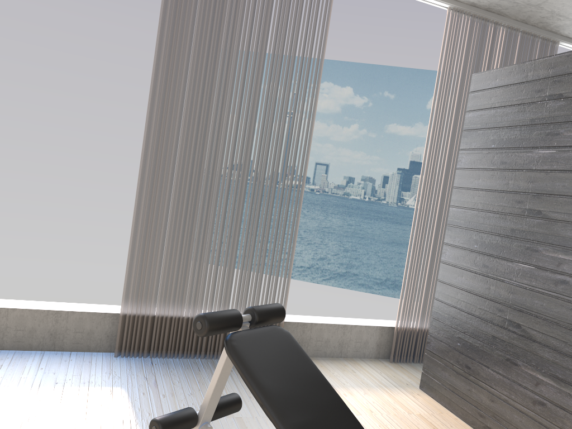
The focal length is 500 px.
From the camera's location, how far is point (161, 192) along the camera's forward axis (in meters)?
3.16

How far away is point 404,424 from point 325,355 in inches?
39.7

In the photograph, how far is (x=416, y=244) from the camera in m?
3.85

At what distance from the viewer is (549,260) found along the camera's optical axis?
2534mm

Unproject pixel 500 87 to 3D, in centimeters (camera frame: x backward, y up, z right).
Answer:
(-302, 77, 130)

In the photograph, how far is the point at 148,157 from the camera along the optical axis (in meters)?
3.08

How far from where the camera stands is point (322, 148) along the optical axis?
1284 inches

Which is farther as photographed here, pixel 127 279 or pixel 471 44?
pixel 471 44

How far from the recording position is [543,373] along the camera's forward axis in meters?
2.49

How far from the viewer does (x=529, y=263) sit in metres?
2.65

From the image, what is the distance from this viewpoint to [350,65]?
32153mm

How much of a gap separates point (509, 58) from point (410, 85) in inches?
1145

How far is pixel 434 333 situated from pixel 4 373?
259cm

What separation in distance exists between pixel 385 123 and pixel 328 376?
98.4 feet

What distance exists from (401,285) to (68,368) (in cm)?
3064

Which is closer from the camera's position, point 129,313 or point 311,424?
point 311,424

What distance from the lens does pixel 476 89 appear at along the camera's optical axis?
321 centimetres

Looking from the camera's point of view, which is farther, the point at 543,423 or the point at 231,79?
the point at 231,79

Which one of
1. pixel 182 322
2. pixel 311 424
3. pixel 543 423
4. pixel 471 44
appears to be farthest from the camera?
pixel 471 44

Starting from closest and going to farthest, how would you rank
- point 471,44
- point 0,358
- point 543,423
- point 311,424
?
point 311,424
point 543,423
point 0,358
point 471,44

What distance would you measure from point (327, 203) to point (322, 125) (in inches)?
203

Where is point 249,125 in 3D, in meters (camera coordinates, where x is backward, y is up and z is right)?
(-3.28, 0.59, -0.24)

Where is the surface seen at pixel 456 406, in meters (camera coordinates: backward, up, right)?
(-3.03, -1.18, 1.04)
